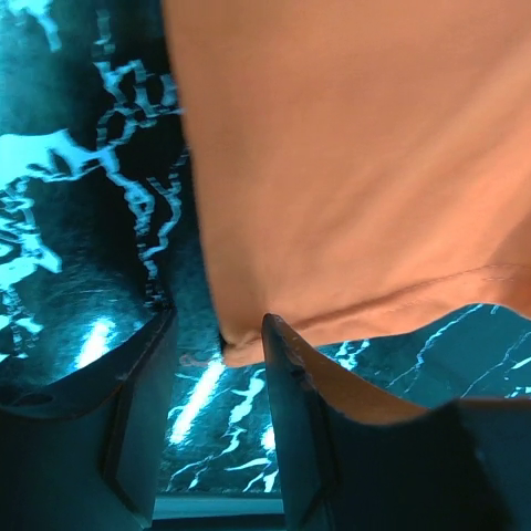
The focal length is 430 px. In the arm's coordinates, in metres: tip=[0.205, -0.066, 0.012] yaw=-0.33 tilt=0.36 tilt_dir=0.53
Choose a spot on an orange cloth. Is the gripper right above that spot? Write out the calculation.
Orange cloth: pixel (382, 144)
Where the gripper would land: (214, 316)
Error right in the picture ~ 0.051 m
Error up in the picture ~ 0.059 m
Picture right, in the arm's axes = (cos(yaw), sin(yaw)) = (cos(-0.33), sin(-0.33)) = (0.946, -0.324)
Picture up, in the arm's axes = (-sin(yaw), cos(yaw)) = (0.324, 0.946)
Move = error right * picture right + error up * picture up = 0.051 * (0.946, -0.324) + 0.059 * (0.324, 0.946) = (0.067, 0.039) m
New position = tip + move = (0.205, -0.066) + (0.067, 0.039) = (0.272, -0.027) m
Distance to move = sqrt(0.067**2 + 0.039**2) = 0.078 m
Lined up (within 0.02 m)? 0.078 >= 0.02, so no
